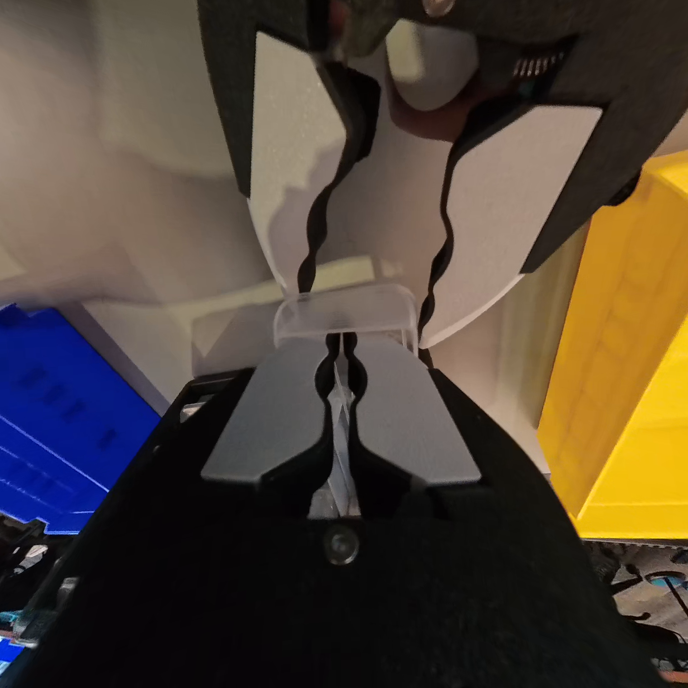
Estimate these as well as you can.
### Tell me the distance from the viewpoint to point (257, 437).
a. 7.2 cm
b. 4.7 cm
a

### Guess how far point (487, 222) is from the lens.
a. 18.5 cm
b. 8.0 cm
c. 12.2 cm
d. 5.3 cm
b

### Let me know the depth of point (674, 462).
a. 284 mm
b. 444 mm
a

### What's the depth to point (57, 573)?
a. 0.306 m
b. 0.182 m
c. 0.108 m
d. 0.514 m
b

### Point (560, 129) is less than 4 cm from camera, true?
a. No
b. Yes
a

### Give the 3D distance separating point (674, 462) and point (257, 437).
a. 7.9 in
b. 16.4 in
b

